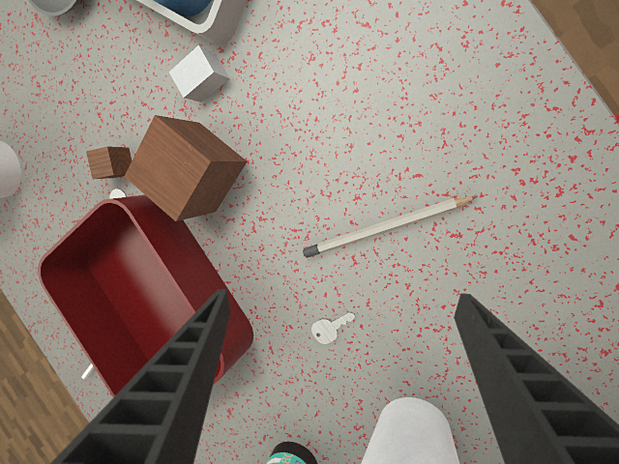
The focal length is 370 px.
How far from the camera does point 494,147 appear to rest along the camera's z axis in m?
0.265

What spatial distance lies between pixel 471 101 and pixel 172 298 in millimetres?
324

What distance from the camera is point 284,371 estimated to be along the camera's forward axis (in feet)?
1.161

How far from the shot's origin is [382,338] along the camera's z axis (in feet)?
1.041

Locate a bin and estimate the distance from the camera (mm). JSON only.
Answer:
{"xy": [133, 287], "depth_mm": 389}

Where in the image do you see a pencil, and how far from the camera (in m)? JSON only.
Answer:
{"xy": [387, 225], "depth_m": 0.290}

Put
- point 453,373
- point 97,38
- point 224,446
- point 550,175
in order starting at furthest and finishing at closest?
point 224,446, point 97,38, point 453,373, point 550,175

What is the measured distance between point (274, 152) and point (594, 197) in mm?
240

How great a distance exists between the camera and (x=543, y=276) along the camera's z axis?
271 millimetres

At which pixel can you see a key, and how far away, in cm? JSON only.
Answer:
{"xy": [330, 328], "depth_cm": 32.7}

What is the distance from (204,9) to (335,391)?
0.358 metres

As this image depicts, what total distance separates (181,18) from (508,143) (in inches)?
10.46

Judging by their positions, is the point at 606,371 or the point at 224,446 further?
the point at 224,446

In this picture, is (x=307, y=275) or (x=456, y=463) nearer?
(x=456, y=463)

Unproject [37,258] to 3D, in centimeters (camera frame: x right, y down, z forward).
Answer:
(-32.0, 3.1, 43.0)

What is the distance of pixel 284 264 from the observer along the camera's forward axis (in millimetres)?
333

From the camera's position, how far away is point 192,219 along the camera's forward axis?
354 mm

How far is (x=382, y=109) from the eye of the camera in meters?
0.283

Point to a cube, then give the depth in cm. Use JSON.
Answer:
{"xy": [184, 167], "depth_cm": 27.9}

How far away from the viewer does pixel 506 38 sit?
25.1 cm

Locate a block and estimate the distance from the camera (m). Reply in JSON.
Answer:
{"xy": [199, 74], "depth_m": 0.297}

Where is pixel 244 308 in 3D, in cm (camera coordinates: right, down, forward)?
(-6.3, 7.5, 35.5)
